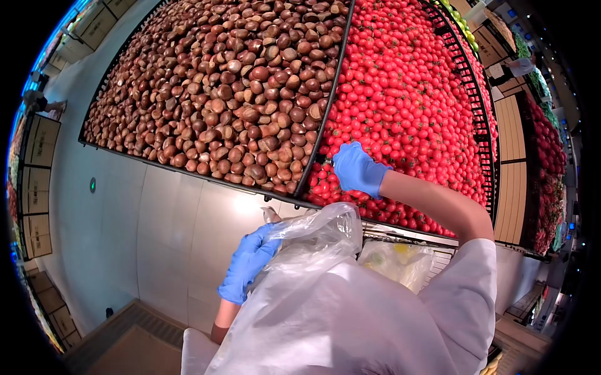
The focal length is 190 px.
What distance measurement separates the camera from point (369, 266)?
0.713 m

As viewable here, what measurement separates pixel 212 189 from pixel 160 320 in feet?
4.383

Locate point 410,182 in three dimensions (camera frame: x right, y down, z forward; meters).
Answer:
(0.171, -0.015, 0.259)

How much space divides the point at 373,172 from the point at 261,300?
27.3 cm

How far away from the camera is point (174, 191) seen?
4.156 feet

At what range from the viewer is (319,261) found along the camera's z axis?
368 mm

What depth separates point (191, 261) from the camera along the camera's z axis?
1282 mm

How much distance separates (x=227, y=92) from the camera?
1.117 ft

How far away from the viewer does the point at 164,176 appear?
1.250 m

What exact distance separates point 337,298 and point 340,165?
246 mm

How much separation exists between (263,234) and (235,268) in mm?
77

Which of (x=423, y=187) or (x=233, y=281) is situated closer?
(x=423, y=187)

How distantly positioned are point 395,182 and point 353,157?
0.328ft

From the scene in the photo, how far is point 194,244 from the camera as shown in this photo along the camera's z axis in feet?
4.236

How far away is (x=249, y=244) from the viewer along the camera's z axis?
302 millimetres

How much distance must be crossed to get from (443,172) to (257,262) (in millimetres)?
482

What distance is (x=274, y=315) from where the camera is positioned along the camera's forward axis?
22.1cm

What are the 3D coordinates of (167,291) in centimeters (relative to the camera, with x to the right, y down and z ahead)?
(-111.2, 84.4, 117.4)

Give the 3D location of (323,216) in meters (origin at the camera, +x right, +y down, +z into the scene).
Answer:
(0.042, 0.042, 0.325)
